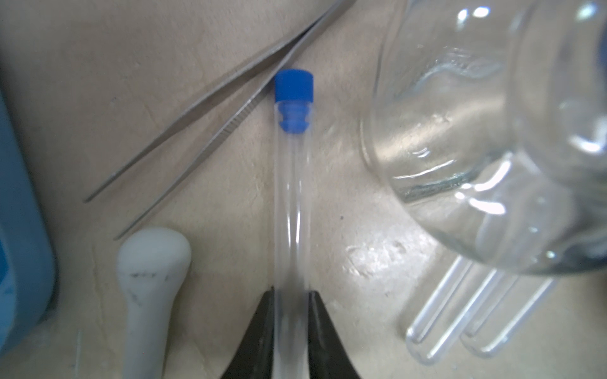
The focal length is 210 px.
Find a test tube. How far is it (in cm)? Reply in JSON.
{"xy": [294, 87], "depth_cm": 8.1}
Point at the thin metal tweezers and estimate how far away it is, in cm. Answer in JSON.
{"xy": [285, 50], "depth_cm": 9.0}
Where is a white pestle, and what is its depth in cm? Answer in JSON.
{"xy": [154, 254], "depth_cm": 7.6}
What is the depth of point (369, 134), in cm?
9.2
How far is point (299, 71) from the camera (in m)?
0.08
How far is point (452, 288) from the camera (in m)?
0.10
